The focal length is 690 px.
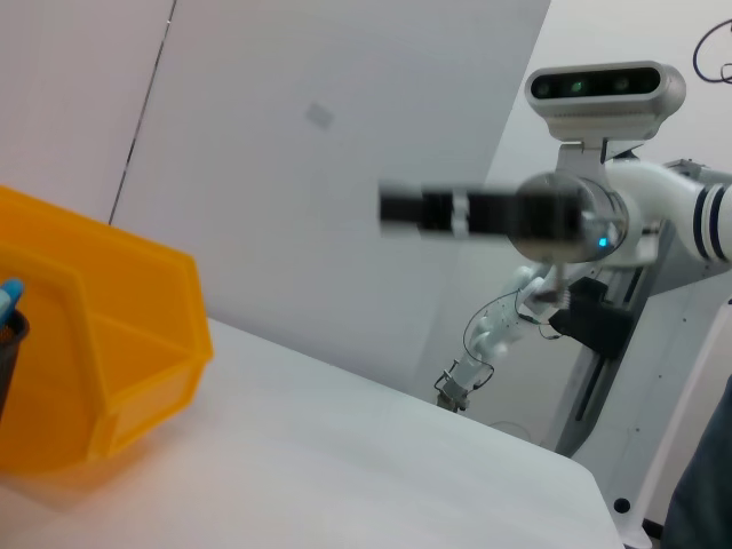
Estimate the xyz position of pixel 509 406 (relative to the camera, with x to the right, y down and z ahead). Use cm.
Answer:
(51.0, 43.7, 236.0)

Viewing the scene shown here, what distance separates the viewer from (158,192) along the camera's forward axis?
2.682 ft

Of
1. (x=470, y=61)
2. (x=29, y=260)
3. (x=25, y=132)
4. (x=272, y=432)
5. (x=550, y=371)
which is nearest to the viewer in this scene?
(x=29, y=260)

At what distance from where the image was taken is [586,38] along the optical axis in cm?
228.6

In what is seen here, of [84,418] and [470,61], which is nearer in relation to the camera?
[84,418]

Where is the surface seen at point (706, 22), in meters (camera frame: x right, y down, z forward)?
(1.107, -0.813, 2.237)

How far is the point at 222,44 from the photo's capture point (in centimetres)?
78.6

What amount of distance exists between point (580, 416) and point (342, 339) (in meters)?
1.380

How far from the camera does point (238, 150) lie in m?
0.798

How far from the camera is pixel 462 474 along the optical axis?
1.940ft

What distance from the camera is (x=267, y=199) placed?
0.801m

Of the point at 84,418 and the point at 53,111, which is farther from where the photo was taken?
the point at 53,111

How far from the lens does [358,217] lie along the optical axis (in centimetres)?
79.1

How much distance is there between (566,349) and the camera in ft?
7.550

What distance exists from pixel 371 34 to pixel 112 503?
565 mm

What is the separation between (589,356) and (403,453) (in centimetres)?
154.5

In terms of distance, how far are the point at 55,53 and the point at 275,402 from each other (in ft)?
1.208
